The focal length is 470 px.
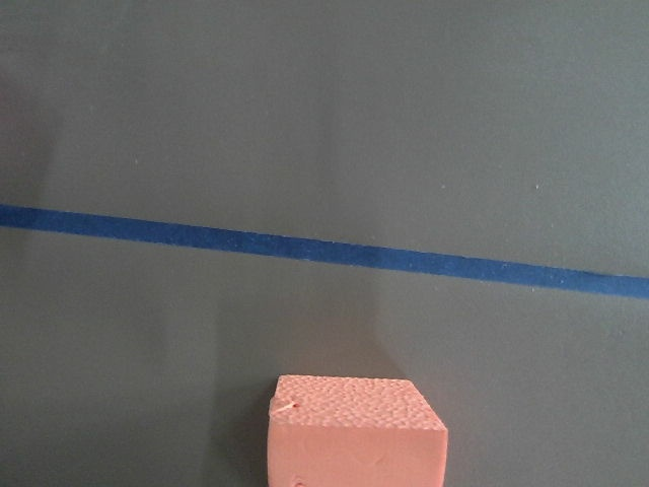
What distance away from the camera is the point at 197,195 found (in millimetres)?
209

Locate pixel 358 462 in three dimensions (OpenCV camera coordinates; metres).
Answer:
(0.011, 0.070, 0.151)

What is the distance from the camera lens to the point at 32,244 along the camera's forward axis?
0.207 metres

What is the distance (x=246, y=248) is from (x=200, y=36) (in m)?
0.097

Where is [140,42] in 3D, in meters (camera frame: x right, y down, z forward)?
(-0.082, -0.091, 0.210)

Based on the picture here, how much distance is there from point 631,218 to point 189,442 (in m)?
0.223

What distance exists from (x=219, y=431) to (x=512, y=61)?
0.212m

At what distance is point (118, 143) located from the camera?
0.686 feet

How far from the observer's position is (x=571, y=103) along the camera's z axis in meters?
0.215

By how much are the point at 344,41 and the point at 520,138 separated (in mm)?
91

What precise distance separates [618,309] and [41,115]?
274mm

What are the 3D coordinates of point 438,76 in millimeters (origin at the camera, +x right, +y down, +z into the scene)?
(52, -77, 213)

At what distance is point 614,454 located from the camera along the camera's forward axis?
21.3 cm

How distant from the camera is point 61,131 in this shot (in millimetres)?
208

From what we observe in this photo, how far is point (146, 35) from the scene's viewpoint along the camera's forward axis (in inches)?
8.28

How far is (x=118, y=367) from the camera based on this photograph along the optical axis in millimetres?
207

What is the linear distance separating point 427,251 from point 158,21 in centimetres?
15.8

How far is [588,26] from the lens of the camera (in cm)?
21.6
